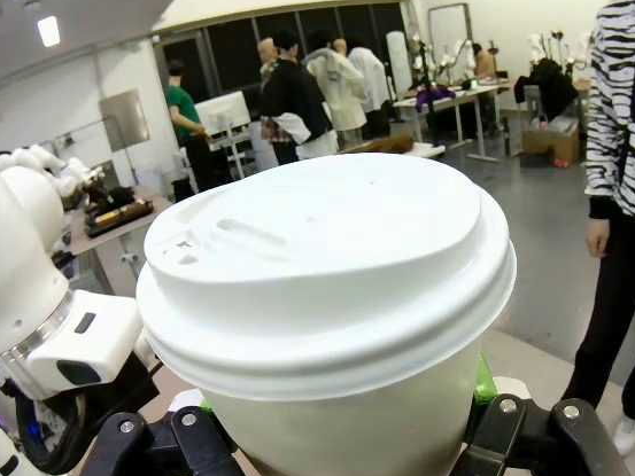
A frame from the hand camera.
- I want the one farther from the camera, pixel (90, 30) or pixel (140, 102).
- pixel (140, 102)
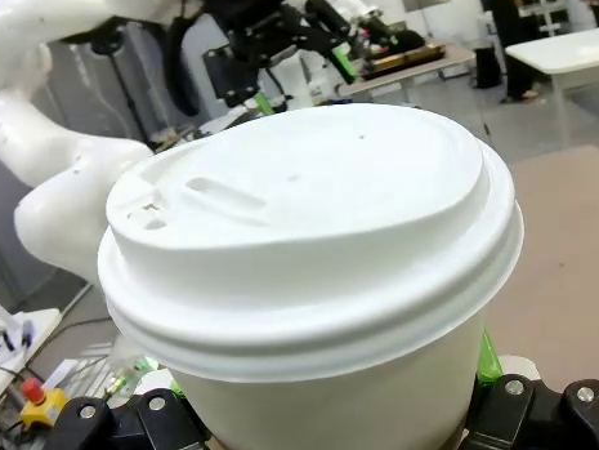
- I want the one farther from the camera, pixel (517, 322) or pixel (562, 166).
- pixel (562, 166)
